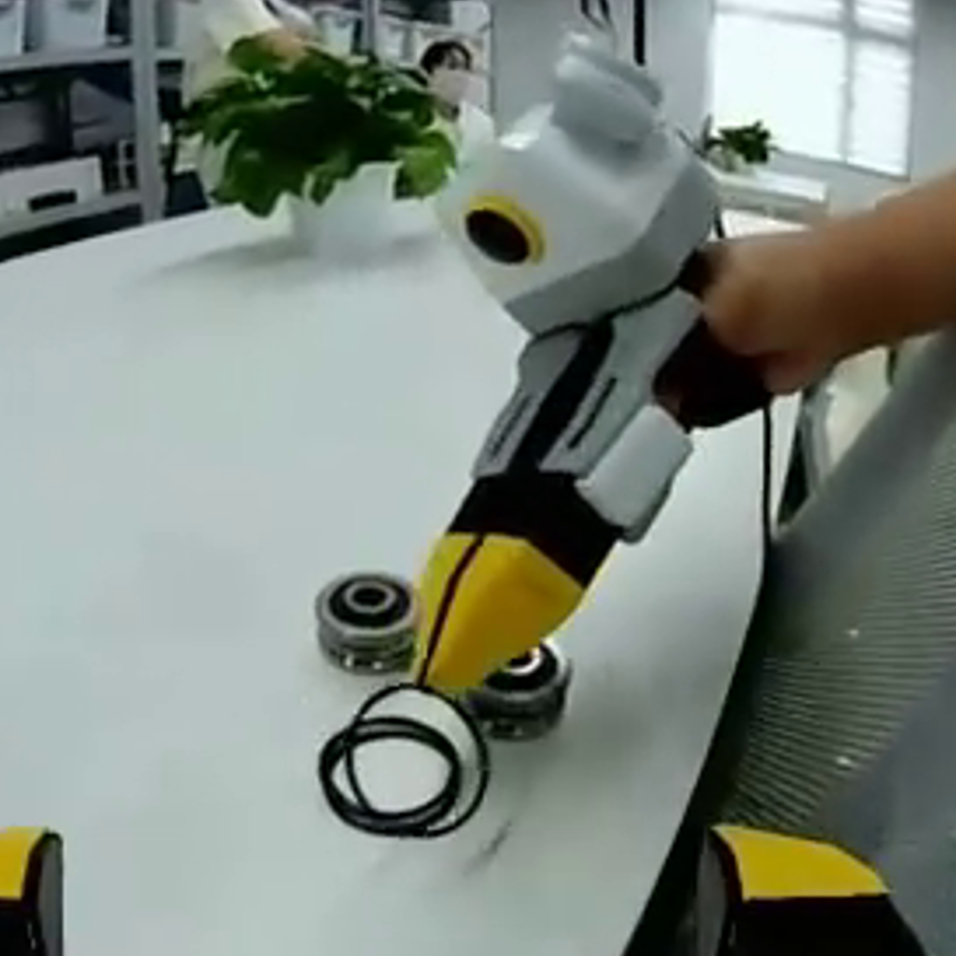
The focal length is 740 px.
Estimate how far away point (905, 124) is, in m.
4.01
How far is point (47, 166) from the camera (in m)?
2.24
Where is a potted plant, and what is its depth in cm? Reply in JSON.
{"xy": [320, 124], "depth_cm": 82.5}
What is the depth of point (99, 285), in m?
0.86
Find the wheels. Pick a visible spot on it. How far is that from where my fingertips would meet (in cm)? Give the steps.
Where the fingertips would meet: pixel (428, 849), depth ≈ 11.6 cm
Wheels: pixel (369, 621), depth ≈ 27.2 cm
Forward = object depth − fingertip depth = 27.2 − 11.6 = 15.6 cm
Right of the fingertips ≈ -1.8 cm
Down from the fingertips ≈ -1.5 cm
Straight-line distance = √(forward² + right² + down²) = √(15.6² + (-1.8)² + (-1.5)²) = 15.8 cm
